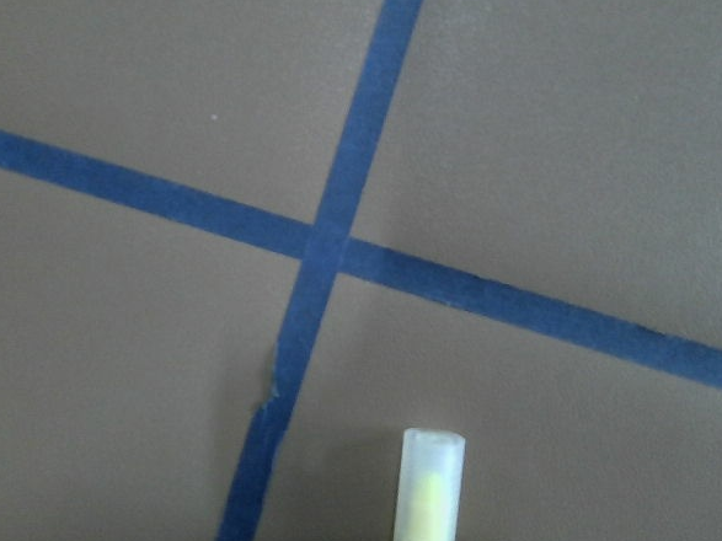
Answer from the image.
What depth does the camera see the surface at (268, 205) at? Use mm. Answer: 156 mm
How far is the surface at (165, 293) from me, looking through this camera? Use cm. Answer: 15.7 cm
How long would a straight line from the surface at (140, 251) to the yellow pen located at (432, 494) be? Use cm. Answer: 10.1 cm
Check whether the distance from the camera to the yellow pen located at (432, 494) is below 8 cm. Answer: no
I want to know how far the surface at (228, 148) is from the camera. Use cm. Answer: 15.7 cm
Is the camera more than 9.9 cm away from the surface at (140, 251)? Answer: yes
